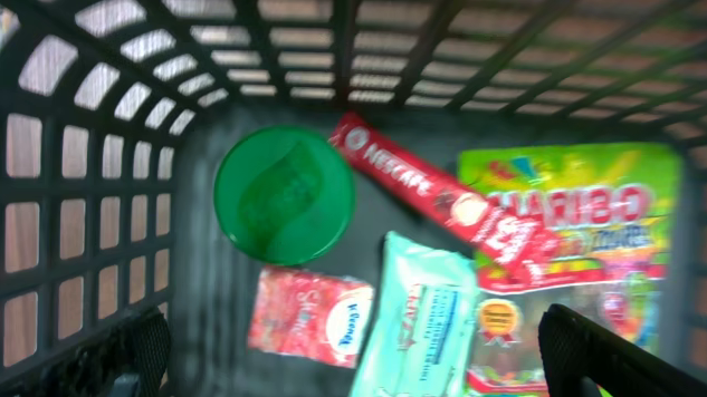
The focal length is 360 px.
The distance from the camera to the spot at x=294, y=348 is 9 inches.
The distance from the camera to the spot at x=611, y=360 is 3 inches.
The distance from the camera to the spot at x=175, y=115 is 9 inches.
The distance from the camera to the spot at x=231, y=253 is 10 inches.
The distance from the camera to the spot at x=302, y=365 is 10 inches.
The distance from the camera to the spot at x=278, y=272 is 9 inches.
